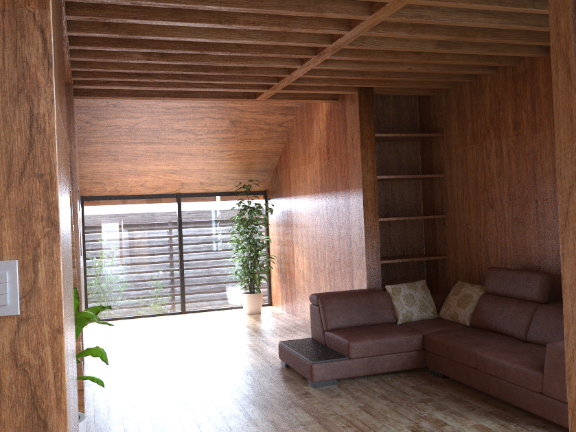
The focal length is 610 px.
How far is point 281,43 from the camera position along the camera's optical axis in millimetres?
3732

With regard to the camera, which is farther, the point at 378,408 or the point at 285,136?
the point at 285,136

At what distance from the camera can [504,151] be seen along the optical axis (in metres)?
4.82

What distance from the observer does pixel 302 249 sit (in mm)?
6948

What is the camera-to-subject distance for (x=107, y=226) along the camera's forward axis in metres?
7.59

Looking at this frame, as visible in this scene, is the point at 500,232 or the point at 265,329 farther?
the point at 265,329

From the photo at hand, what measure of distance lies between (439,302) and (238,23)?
3.08 meters

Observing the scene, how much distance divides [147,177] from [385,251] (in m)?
3.16

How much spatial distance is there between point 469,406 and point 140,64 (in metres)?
3.15

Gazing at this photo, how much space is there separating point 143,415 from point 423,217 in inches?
118

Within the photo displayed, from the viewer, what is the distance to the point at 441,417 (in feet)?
11.9

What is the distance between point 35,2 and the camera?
142 centimetres

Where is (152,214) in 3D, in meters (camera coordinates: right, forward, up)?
(-1.73, 7.76, 0.01)

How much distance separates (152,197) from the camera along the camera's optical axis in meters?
7.74

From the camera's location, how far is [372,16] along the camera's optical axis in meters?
3.29

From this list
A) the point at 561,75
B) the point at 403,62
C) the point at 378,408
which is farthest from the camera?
the point at 403,62

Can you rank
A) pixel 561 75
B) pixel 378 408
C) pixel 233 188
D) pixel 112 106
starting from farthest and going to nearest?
pixel 233 188 > pixel 112 106 > pixel 378 408 > pixel 561 75

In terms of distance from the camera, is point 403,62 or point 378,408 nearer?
point 378,408

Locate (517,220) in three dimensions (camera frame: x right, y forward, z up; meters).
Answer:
(1.77, 4.71, -0.03)

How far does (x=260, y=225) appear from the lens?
8.21 metres

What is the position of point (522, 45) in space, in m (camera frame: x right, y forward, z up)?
(1.65, 4.27, 1.20)

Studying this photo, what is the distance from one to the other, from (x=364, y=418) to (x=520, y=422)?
880 millimetres

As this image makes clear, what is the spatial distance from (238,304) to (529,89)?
15.9ft
